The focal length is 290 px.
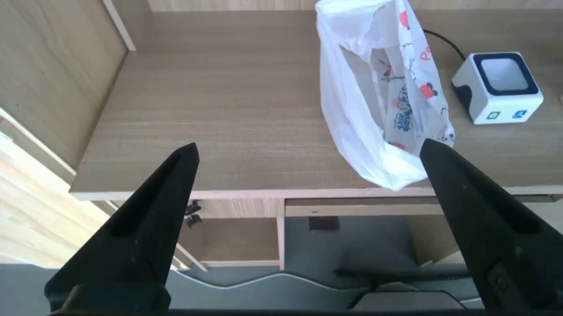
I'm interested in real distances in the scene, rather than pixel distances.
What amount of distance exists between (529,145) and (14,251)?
123.0 centimetres

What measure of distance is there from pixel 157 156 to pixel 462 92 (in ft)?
1.78

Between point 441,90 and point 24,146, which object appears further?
point 441,90

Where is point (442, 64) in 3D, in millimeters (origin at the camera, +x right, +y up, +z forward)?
(328, 205, 587)

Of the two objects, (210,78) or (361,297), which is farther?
(361,297)

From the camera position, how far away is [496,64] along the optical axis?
491mm

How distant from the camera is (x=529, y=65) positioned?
59.4 cm

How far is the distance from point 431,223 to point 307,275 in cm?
46.3

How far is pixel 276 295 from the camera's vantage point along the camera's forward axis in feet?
3.29

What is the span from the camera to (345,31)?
1.791 feet

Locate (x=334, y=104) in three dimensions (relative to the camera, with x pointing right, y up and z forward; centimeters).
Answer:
(7.9, 8.9, 43.2)

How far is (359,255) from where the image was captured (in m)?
1.07

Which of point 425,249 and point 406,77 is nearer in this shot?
point 406,77

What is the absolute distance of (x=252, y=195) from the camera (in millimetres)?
434

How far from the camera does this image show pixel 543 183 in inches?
17.31

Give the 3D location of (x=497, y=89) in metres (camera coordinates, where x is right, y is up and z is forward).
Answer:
(0.353, 0.124, 0.469)

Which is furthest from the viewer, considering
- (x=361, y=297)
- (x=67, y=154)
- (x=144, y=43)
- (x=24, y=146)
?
(x=361, y=297)

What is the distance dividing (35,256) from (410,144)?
1.05m

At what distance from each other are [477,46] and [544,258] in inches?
28.32

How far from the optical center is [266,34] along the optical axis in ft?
2.08

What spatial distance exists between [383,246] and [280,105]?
813 mm

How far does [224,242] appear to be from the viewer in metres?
0.98

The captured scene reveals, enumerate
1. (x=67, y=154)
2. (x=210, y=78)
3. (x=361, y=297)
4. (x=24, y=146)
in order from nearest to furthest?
(x=24, y=146)
(x=67, y=154)
(x=210, y=78)
(x=361, y=297)
